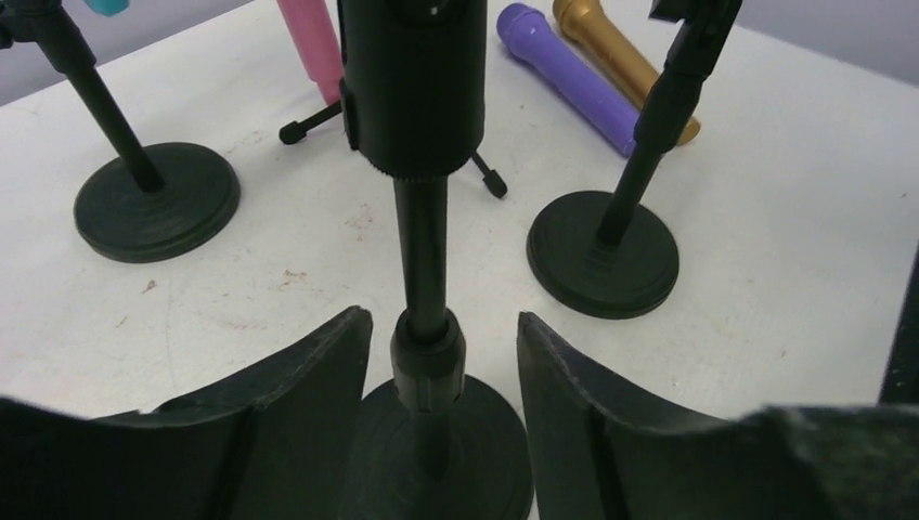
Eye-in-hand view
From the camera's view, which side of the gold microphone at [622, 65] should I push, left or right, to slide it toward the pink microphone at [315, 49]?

right

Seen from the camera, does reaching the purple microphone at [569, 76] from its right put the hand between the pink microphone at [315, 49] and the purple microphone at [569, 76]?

no

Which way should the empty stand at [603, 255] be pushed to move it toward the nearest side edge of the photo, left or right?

right

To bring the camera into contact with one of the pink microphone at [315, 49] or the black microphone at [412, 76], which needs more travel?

the pink microphone

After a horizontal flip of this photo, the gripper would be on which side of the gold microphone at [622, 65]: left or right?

right

